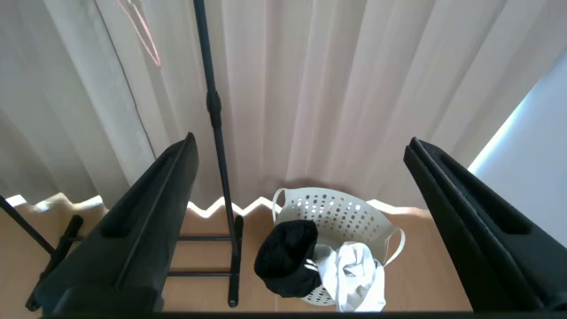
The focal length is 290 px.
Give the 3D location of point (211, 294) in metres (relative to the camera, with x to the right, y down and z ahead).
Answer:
(-0.296, 0.545, 1.162)

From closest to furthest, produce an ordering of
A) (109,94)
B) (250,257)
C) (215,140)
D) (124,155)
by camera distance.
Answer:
(215,140) < (109,94) < (124,155) < (250,257)

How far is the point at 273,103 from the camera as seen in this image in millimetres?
1029

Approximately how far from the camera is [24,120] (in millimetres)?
1009

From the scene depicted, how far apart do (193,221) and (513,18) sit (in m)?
1.41

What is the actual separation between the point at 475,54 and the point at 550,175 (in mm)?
461

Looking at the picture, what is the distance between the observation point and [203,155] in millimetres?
1190

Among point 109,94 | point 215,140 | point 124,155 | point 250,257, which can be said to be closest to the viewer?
point 215,140

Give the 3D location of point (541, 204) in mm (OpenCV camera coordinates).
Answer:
(845, 144, 939)

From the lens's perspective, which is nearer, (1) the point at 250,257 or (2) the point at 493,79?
(2) the point at 493,79

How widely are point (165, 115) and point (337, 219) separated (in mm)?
821

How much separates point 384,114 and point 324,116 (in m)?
0.22

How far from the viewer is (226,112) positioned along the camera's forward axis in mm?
1004

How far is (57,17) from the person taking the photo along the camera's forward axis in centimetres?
68.9

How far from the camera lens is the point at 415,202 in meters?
1.48

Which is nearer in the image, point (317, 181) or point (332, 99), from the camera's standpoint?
point (332, 99)

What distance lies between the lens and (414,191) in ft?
4.64

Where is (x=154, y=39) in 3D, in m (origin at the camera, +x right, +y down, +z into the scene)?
(-0.360, -0.336, 0.791)

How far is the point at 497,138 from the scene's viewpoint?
1114mm

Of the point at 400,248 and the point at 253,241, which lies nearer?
the point at 400,248

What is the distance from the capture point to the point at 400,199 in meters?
1.48

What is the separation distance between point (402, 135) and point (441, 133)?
15.0 centimetres

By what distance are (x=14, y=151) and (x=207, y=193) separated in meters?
0.80
